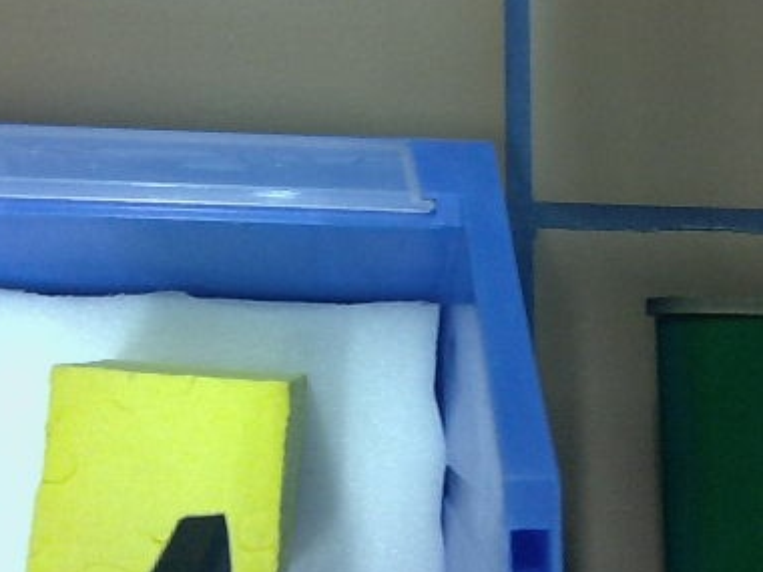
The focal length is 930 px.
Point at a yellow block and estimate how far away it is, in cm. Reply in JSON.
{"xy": [151, 448], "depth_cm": 24.3}
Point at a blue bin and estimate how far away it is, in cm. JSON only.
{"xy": [9, 207], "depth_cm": 26.5}
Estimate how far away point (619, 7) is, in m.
0.36
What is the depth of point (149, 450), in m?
0.24
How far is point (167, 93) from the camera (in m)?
0.34
